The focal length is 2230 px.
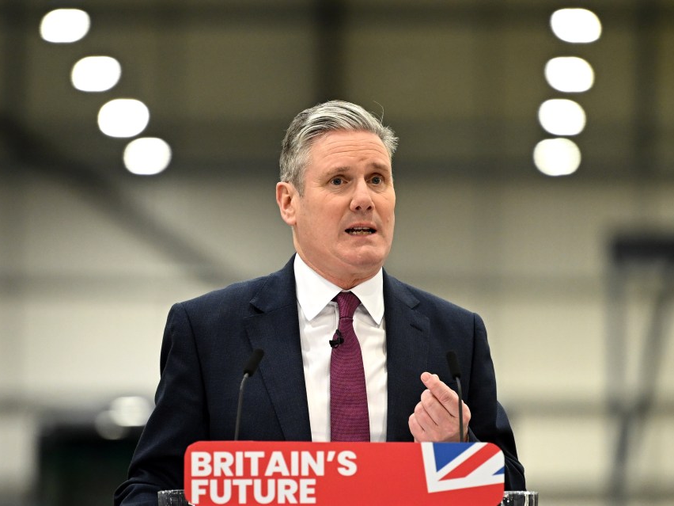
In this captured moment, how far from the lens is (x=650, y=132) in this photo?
18140mm

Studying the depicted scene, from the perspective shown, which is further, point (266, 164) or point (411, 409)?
point (266, 164)

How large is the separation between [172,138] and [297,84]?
110 cm

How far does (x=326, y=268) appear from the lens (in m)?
5.40

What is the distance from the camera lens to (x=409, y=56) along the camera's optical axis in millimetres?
18172

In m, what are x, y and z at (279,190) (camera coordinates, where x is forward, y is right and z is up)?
(5.74, -0.15, 0.16)

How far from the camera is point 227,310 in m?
5.39

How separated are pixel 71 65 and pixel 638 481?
560 centimetres

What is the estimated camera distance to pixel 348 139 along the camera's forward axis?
5.32m

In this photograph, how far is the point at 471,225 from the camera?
1816 cm

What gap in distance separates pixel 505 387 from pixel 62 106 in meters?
4.22

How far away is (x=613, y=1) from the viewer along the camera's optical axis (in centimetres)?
1800

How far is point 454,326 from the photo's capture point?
5476 mm

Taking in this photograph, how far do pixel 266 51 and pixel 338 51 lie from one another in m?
0.62

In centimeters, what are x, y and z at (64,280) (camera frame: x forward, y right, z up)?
(1781, -218, -22)

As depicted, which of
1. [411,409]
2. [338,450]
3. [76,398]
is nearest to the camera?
[338,450]

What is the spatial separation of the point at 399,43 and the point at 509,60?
0.92m

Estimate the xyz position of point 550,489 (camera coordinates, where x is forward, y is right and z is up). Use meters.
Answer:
(17.59, 1.68, -1.87)

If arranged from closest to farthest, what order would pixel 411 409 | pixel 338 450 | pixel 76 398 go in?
pixel 338 450, pixel 411 409, pixel 76 398

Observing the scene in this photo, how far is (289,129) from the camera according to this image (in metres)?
5.67

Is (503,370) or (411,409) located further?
(503,370)

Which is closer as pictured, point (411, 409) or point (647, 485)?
point (411, 409)

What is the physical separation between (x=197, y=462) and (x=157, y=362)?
13.4m
